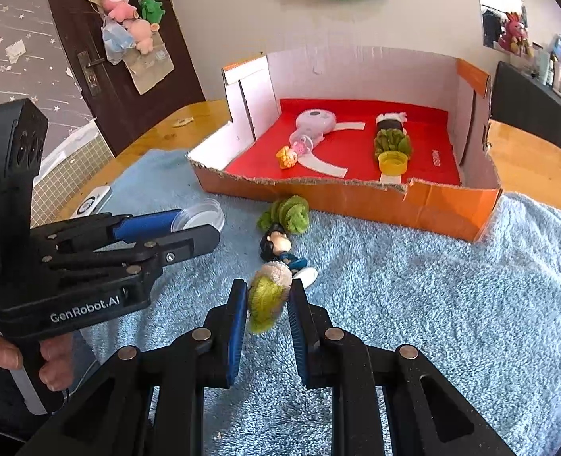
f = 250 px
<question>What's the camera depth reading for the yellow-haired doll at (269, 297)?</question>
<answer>10.5cm.</answer>
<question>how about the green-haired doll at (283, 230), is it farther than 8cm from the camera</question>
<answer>Yes.</answer>
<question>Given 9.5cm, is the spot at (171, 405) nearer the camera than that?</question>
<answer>Yes.</answer>
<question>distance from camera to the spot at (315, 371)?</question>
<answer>6.3cm.</answer>
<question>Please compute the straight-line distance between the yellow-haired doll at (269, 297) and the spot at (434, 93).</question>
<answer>32.1cm.</answer>
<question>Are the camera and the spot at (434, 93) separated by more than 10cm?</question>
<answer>Yes.</answer>
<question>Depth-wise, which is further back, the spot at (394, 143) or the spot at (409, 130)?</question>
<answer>The spot at (409, 130).</answer>
